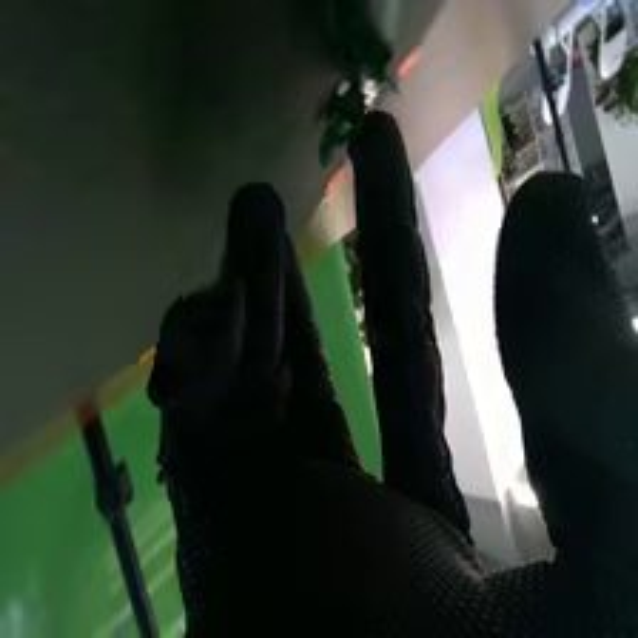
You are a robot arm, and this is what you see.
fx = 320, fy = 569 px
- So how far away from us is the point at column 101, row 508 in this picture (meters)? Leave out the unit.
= 0.378
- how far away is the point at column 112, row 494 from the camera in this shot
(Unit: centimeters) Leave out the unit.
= 38.0
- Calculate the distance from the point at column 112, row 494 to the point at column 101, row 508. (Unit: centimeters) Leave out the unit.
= 1.6
